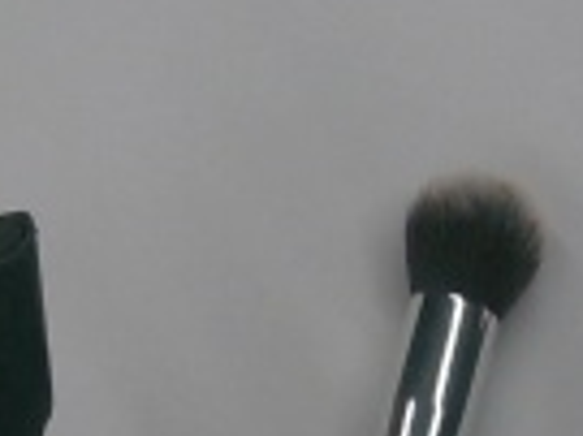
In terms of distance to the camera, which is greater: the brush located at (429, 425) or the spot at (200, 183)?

The spot at (200, 183)

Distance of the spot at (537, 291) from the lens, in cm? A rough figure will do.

Roughly 23 cm

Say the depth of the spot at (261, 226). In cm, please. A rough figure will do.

Roughly 24 cm

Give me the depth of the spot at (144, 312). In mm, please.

Roughly 229 mm

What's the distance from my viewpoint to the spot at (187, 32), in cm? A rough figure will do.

Roughly 27 cm

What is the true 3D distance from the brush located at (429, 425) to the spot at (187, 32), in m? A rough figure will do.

Roughly 0.13 m

